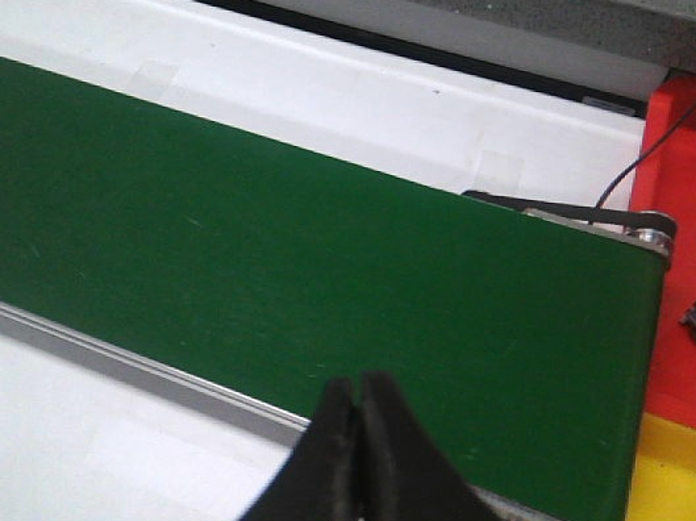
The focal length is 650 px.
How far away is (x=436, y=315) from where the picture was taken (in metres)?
0.327

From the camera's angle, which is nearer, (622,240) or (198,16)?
(622,240)

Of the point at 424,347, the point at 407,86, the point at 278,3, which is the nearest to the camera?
the point at 424,347

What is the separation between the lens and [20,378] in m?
0.385

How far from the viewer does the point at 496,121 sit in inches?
18.87

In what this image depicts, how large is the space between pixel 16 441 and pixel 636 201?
391mm

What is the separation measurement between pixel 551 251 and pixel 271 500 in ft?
0.962

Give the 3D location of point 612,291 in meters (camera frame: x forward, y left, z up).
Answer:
(0.331, -0.135, -0.016)

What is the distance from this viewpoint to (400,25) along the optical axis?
502 millimetres

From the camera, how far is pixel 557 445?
11.53 inches

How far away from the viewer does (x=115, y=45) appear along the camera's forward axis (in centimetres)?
52.8

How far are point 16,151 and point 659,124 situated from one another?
16.13 inches

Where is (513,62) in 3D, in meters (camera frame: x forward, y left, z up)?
(0.493, -0.126, 0.151)

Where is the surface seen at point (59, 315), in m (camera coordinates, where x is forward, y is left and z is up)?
(0.329, 0.145, -0.027)

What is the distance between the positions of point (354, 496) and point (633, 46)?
424 millimetres

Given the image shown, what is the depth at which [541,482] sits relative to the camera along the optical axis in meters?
0.285

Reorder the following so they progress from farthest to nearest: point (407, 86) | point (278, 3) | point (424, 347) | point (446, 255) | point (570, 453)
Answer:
point (278, 3) → point (407, 86) → point (446, 255) → point (424, 347) → point (570, 453)

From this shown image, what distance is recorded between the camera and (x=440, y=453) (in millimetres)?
87

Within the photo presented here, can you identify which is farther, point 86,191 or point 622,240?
point 86,191

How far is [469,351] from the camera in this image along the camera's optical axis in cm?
31.6

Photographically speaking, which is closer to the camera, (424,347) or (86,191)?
(424,347)

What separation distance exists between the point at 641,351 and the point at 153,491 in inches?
10.29

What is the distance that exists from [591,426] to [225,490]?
191 mm
